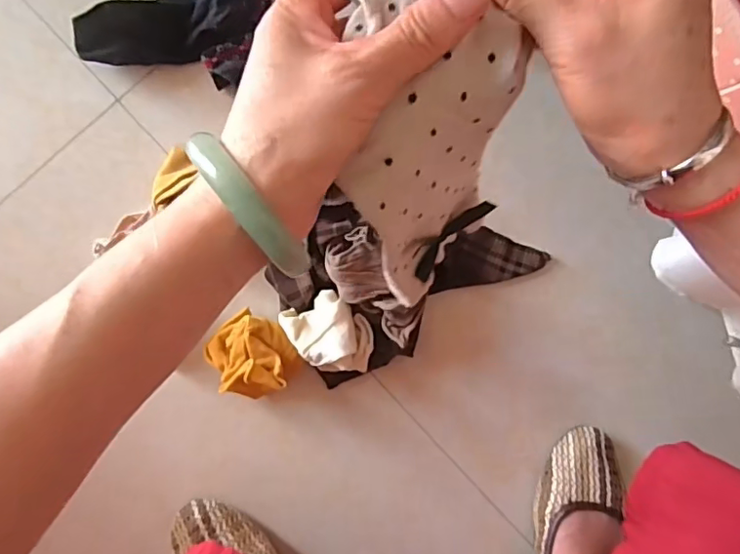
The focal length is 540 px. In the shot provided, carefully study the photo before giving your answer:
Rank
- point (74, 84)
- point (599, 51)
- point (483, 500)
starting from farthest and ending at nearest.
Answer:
1. point (483, 500)
2. point (74, 84)
3. point (599, 51)

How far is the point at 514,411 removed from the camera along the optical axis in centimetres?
54.9

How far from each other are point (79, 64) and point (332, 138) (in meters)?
0.408

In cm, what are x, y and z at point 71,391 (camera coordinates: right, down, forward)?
(-10.6, 4.1, 19.3)

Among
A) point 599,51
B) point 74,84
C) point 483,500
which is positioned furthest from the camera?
point 483,500

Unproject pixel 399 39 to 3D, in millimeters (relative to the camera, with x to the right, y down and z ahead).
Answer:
(11, -85, 194)

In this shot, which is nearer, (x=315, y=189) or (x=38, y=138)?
(x=315, y=189)

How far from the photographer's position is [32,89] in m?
0.494

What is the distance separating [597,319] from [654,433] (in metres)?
0.125

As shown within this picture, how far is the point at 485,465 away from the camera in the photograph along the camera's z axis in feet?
1.772

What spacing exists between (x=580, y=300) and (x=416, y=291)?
1.052 ft

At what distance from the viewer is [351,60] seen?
0.191 meters

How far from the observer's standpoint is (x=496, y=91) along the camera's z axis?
0.708 feet

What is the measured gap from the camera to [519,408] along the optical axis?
55.0 cm

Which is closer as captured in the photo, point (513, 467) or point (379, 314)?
point (379, 314)

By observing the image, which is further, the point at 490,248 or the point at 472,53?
the point at 490,248

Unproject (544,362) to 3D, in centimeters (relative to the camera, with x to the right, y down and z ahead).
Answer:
(17.7, 8.7, 55.5)

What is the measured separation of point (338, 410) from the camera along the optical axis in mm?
524

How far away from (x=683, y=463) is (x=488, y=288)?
0.702 feet

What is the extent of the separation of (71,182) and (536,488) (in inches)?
21.04

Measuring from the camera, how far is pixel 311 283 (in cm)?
48.7

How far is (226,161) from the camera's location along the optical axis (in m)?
0.192

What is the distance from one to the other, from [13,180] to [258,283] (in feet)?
0.767
